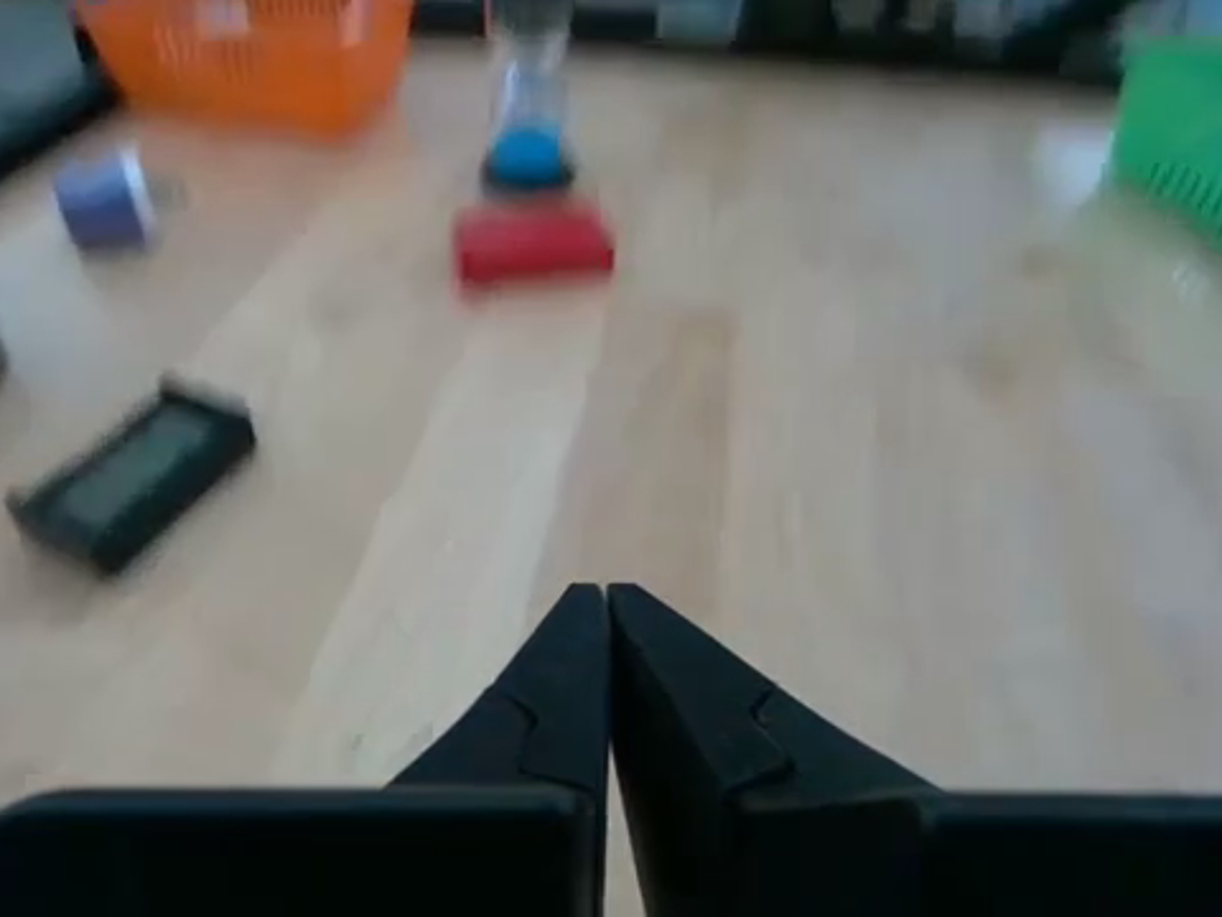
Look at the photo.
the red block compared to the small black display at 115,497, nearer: small black display
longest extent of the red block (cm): 5.9
